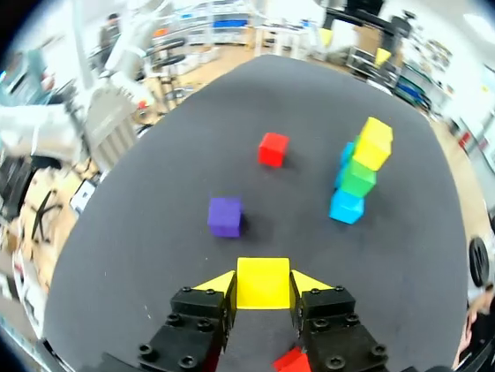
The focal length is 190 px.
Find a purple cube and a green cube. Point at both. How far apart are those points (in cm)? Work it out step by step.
Purple cube: at (225, 209), depth ≈ 17.2 cm
Green cube: at (358, 178), depth ≈ 17.3 cm
Gap across the image ≈ 13.5 cm
Depth gap = 17.3 - 17.2 = 0.1 cm
Distance = √(gap across the image² + depth gap²) = √(13.5² + 0.1²) = 13.5 cm
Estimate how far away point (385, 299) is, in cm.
16.6
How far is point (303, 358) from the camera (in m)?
0.11
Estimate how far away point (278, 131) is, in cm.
28.1
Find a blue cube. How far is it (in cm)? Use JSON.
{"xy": [347, 207], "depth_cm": 19.1}
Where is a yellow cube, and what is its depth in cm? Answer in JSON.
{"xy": [262, 277], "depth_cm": 10.7}
